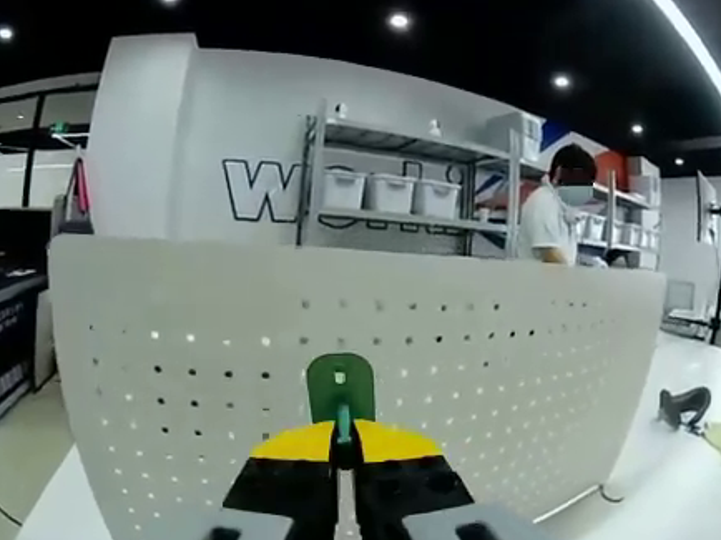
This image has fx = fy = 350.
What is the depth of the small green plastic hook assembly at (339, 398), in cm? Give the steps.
Physical size ≈ 2.4 cm
Edges: (309, 401), (374, 396)
Size in the image = sqrt((374 - 309)^2 + (401 - 396)^2) = 65 px
Distance from the camera = focal length * physical size / size in the image = 350 * 2.4 / 65 = 12.9 cm
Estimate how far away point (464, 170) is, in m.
2.948
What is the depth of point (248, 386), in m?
0.229
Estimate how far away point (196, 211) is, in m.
2.492
